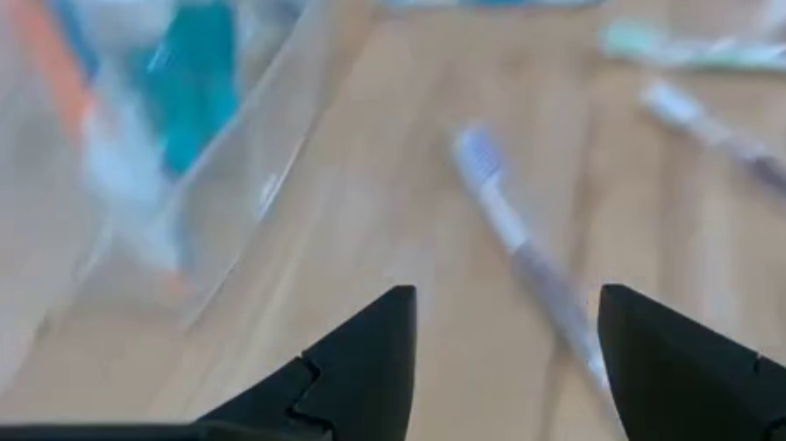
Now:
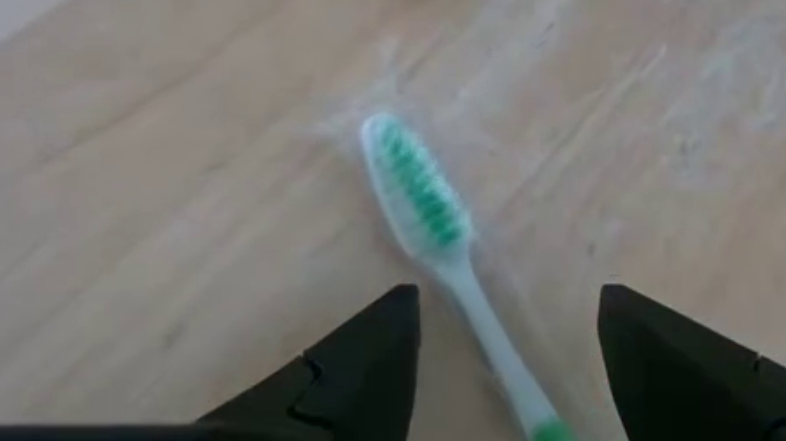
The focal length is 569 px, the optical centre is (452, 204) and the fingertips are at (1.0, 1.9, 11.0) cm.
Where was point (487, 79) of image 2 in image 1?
[251, 364]
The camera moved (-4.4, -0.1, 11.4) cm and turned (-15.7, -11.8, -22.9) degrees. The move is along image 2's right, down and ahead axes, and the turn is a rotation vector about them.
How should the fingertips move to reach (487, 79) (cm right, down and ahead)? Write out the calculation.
Match in image 1: (251, 364)
Lens distortion: small
Corrected for the turn = (251, 364) rotated by (15.7, 11.8, 22.9) degrees = (363, 142)
Disparity in x = 363 - 487 = -124 px
Pixels from centre = 363 - 452 = -89 px
Depth = (focal length · move right - pixels from centre · move ahead) / disparity = (569 · (-4.4) - (-89) · 11.4) / (-124) = (-2503.6 - (-1014.6)) / (-124) = -1489 / (-124) = 12.0 cm
Right of the camera = (x - centre x) · depth / focal length = (487 - 452) · 12.0 / 569 = 0.7 cm
Down from the camera = (y - centre y) · depth / focal length = (79 - 204) · 12.0 / 569 = -2.6 cm
Offset = (right, down, depth) - fingertips = (0.7, -2.6, 12.0) - (1.0, 1.9, 11.0) = (-0.3, -4.5, 1.0) cm
Would the fingertips close on that exact spot? no
